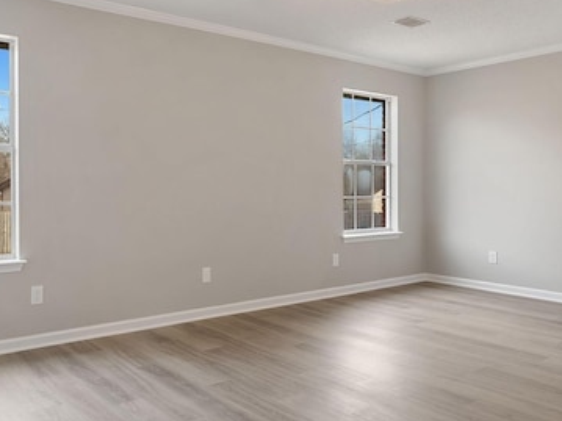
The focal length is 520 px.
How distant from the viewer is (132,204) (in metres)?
4.00

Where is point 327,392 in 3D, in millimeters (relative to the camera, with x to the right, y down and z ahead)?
(245, 1017, 3028)

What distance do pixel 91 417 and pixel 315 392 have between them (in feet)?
4.04

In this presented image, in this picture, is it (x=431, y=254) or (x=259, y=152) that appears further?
(x=431, y=254)

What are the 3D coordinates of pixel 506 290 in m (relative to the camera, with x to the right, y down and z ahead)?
(2.38, 0.85, 6.04)

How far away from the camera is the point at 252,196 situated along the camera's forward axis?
4842 mm

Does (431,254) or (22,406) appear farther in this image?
(431,254)

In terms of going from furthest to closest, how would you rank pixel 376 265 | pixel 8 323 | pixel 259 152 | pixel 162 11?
pixel 376 265 → pixel 259 152 → pixel 162 11 → pixel 8 323

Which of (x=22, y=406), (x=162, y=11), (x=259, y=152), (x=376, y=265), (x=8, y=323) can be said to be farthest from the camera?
(x=376, y=265)

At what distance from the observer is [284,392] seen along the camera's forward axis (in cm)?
300

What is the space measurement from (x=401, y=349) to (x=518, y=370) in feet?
2.35

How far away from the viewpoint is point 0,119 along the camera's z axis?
342 centimetres

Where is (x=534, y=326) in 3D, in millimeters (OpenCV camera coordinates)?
(2048, 943, 4665)

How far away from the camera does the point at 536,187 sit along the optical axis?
5.79 m

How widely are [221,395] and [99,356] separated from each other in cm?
104

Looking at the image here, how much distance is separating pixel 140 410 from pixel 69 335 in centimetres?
134

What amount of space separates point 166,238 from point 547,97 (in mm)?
4142

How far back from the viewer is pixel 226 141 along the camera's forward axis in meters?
4.61

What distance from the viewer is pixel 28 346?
349 centimetres

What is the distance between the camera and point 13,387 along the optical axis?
2.83 m

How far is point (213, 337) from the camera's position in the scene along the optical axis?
3.99 meters

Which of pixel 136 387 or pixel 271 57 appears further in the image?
pixel 271 57

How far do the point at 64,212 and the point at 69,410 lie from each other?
1.55 meters
